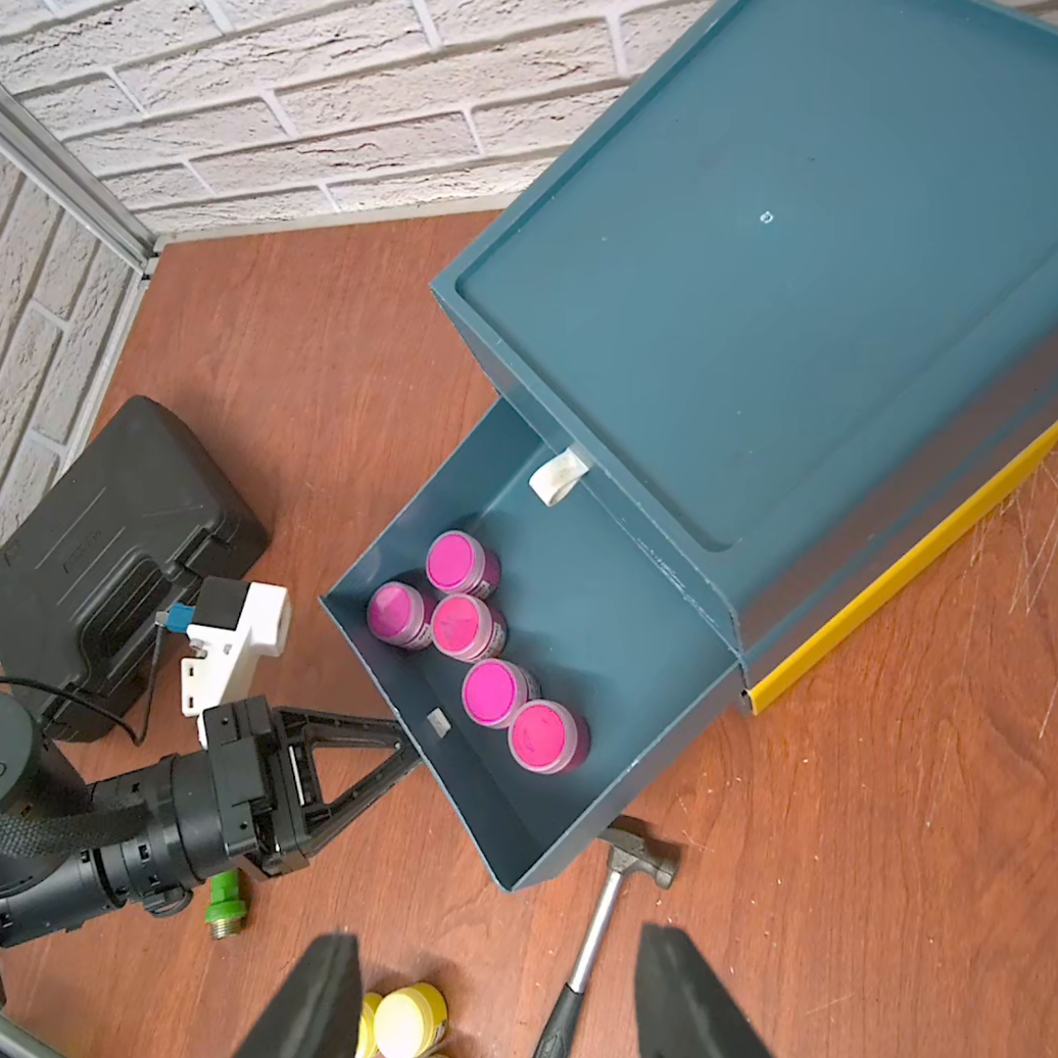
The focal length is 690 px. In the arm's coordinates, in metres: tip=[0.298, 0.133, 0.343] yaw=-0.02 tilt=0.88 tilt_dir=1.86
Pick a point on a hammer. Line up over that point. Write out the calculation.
Hammer: pixel (633, 859)
Going straight down, the gripper lands at: (707, 887)
Error right in the picture ≈ -0.037 m
Error up in the picture ≈ 0.014 m
Picture right, in the arm's axes = (cos(yaw), sin(yaw)) = (cos(-0.02), sin(-0.02)) = (1.000, -0.020)
Picture up, in the arm's axes = (-sin(yaw), cos(yaw)) = (0.020, 1.000)
Move = error right · picture right + error up · picture up = -0.037 · (1.000, -0.020) + 0.014 · (0.020, 1.000) = (-0.037, 0.015) m
New position = tip + move = (0.298, 0.133) + (-0.037, 0.015) = (0.261, 0.148) m
Distance to move = √((-0.037)² + 0.015²) = 0.040 m
Already lined up (within 0.02 m)? 0.040 ≥ 0.02, so no
